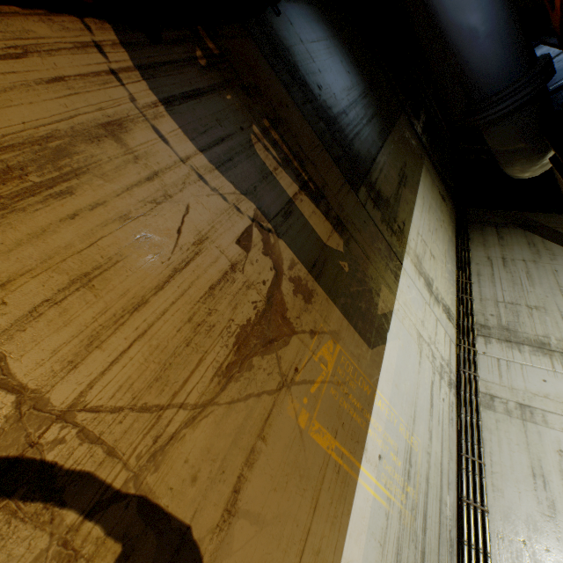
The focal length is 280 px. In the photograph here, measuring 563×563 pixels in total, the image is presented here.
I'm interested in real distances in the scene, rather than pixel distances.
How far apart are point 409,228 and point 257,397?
4.81 m

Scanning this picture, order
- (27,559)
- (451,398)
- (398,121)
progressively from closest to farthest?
(27,559), (451,398), (398,121)

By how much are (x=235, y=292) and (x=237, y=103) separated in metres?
2.11

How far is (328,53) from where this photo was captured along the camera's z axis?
17.6 feet

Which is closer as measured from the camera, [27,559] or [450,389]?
[27,559]

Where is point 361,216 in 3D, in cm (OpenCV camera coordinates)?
(121, -97, 423)

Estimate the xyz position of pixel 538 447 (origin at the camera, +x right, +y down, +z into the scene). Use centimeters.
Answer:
(366, 236, 401)

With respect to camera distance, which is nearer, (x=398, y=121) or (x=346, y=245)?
(x=346, y=245)

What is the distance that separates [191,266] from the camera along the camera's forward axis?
80.1 inches

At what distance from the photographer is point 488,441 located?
4.14 m

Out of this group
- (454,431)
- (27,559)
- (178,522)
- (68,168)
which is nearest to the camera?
(27,559)

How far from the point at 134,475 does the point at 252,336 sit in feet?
3.58

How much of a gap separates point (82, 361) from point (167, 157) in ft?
5.10

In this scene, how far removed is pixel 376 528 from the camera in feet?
8.27

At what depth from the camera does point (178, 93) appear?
2.45 metres

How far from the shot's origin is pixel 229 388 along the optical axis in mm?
1957

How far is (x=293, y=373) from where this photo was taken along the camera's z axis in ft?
7.86

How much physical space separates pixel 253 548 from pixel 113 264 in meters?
1.95

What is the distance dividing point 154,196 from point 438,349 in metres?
4.81

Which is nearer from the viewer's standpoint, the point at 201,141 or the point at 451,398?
the point at 201,141

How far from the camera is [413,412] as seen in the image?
357 centimetres

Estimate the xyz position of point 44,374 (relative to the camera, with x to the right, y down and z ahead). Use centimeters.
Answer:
(-113, 44, 134)

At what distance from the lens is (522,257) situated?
711 centimetres
